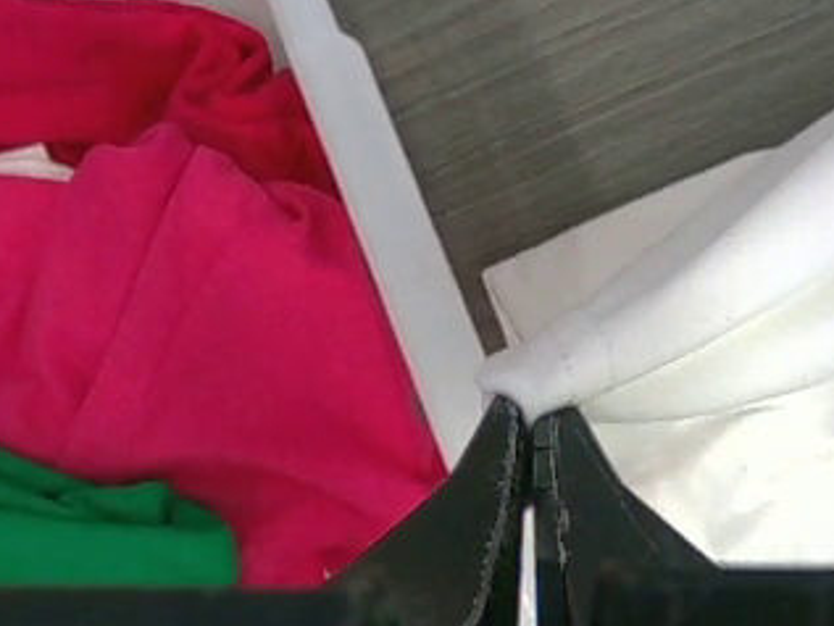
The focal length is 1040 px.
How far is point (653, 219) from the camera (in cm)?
33.4
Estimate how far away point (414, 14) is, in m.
0.349
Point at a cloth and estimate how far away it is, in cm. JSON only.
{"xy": [164, 316], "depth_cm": 25.4}
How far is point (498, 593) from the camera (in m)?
0.083
